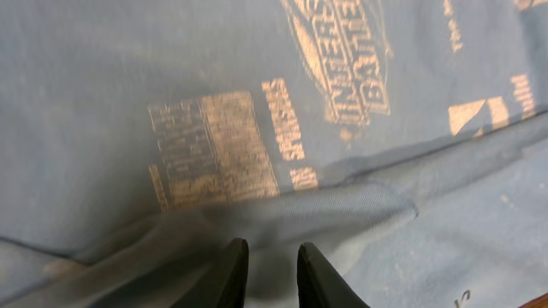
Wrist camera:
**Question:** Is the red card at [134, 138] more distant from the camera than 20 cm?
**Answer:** not in view

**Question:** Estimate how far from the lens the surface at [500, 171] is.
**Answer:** 17 cm

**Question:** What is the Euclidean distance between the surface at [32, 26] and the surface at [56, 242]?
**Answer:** 10 cm

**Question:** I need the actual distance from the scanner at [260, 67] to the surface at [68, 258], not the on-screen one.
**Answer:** no scanner in view

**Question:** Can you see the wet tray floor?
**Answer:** nope

